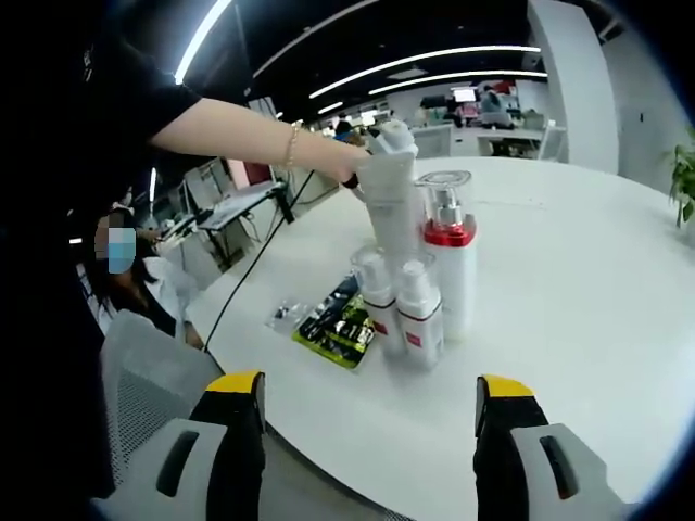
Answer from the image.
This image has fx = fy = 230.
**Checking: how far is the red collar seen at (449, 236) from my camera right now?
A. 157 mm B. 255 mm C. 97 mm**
A

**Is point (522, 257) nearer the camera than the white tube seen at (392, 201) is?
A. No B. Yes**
A

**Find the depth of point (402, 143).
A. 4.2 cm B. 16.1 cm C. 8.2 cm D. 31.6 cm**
D

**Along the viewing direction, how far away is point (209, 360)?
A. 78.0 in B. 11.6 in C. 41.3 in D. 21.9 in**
B

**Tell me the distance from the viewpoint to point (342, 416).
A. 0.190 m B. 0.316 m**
A

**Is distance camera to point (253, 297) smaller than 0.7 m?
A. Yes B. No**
A

